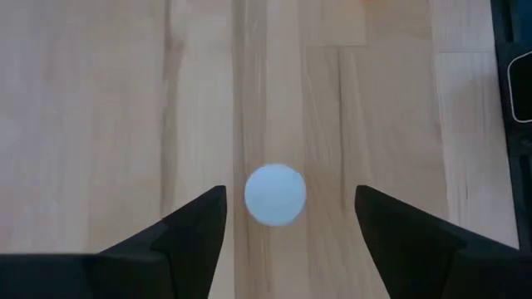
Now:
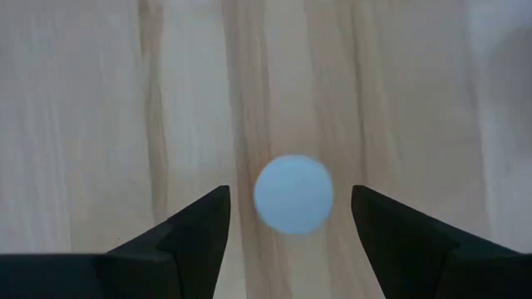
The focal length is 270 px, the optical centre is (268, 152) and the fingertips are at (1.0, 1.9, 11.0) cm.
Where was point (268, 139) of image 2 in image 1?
[263, 153]
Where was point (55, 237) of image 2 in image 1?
[71, 235]
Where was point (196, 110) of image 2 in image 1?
[204, 127]
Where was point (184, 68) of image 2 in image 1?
[197, 93]
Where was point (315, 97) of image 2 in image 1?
[304, 120]
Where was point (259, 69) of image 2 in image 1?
[259, 96]
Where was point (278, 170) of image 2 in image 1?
[264, 175]
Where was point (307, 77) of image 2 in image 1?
[298, 103]
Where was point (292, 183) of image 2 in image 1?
[274, 184]
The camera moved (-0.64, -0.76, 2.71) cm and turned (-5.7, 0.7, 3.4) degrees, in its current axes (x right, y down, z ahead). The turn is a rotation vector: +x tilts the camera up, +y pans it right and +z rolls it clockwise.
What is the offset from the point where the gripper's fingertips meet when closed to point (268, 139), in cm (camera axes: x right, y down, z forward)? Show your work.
Match in image 1: (263, 153)
Lens distortion: small, but there's too little parallax to triangulate reliably
Depth ≈ 14.9 cm
Right of the camera = (x − centre x) × depth / focal length = (268 − 268) × 14.9 / 270 = 0.0 cm
Down from the camera = (y − centre y) × depth / focal length = (139 − 152) × 14.9 / 270 = -0.7 cm
From the fingertips = (right, down, depth) − fingertips = (0.0, -0.7, 14.9) − (1.0, 1.9, 11.0) = (-1.0, -2.6, 3.9) cm
Is that point where the fingertips would close? no
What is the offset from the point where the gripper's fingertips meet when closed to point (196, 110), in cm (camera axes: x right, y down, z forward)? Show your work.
Match in image 1: (204, 127)
Lens distortion: small
Corrected for the turn = (204, 127) rotated by (5.7, -0.7, -3.4) degrees = (197, 103)
Parallax in y = 103 − 110 = -7 px, too small to triangulate
Depth ≈ 14.9 cm
Right of the camera = (x − centre x) × depth / focal length = (196 − 268) × 14.9 / 270 = -4.0 cm
Down from the camera = (y − centre y) × depth / focal length = (110 − 152) × 14.9 / 270 = -2.3 cm
From the fingertips = (right, down, depth) − fingertips = (-4.0, -2.3, 14.9) − (1.0, 1.9, 11.0) = (-5.0, -4.2, 3.9) cm
Is that point where the fingertips would close? no
